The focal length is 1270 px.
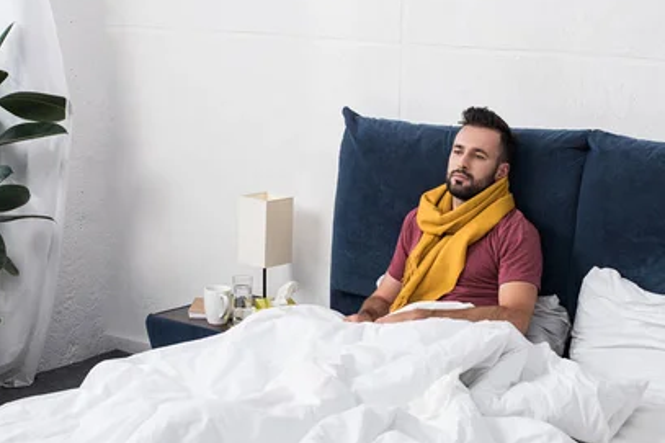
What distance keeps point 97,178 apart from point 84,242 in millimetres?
263

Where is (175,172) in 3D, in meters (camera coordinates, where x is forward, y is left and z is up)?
(4.94, 0.61, 0.19)

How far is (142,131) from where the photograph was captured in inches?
197

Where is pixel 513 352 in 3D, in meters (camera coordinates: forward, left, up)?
(3.03, -0.43, -0.31)

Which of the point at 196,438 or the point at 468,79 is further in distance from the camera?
the point at 468,79

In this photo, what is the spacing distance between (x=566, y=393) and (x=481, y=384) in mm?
195

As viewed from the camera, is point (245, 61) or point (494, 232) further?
point (245, 61)

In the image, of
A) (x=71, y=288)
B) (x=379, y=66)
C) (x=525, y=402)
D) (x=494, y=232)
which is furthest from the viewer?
(x=71, y=288)

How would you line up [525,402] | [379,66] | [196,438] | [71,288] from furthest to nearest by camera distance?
[71,288], [379,66], [525,402], [196,438]

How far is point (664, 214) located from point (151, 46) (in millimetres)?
2306

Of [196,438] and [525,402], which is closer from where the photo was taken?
[196,438]

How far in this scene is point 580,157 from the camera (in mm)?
3611

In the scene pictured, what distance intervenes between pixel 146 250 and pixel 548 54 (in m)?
1.97

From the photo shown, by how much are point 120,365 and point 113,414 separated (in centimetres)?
41

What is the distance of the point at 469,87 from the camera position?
4.07 m

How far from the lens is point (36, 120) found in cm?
450

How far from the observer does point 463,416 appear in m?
2.63

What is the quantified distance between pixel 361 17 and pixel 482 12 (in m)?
0.49

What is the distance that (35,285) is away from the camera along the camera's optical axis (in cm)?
476

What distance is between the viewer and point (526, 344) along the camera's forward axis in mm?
3076

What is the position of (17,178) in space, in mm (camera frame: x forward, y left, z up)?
(4725, 1175, 158)

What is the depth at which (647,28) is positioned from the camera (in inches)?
145

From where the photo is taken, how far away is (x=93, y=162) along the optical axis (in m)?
5.10
